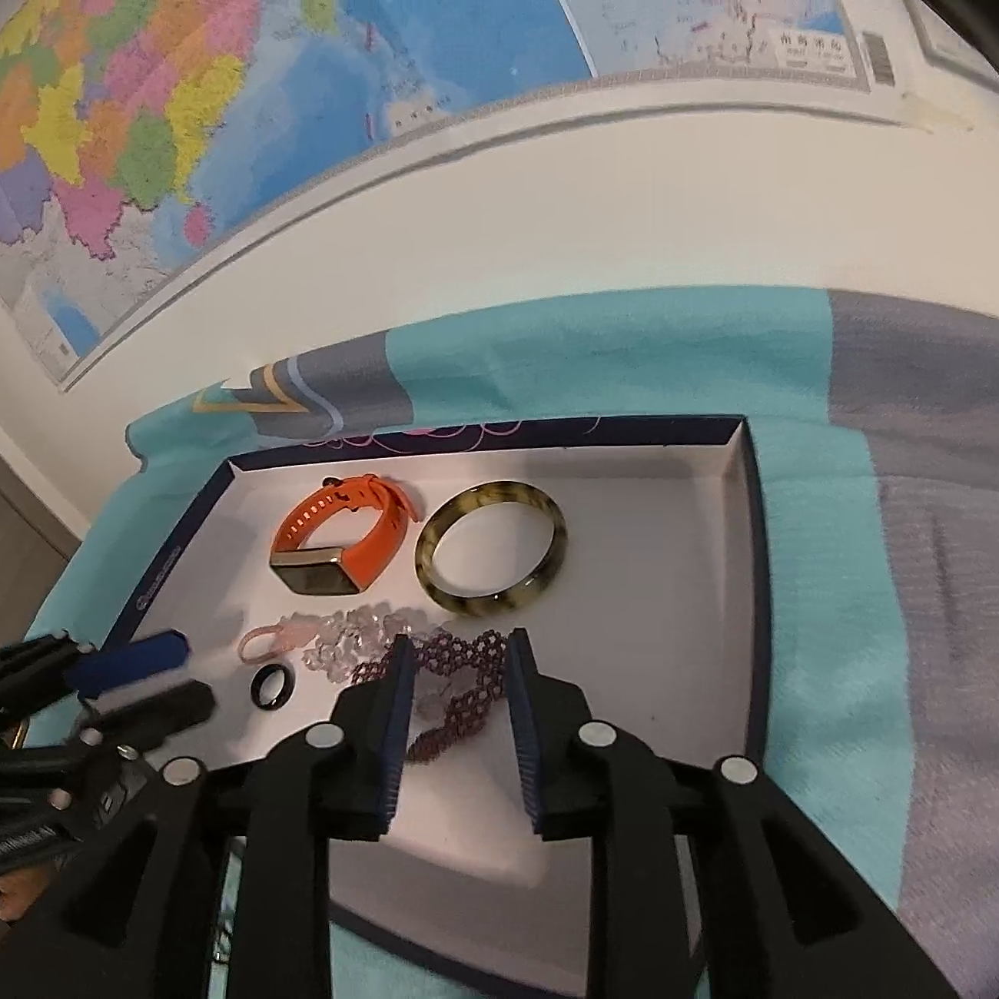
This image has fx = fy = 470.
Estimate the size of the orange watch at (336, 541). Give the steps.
Real size ≈ 6.8 cm
Endpoints: (290, 589), (395, 483)
Size in pixels = √((395 - 290)² + (589 - 483)²) = 149 px
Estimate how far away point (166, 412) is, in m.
0.42
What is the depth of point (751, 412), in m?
0.20
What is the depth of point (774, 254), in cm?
15.9
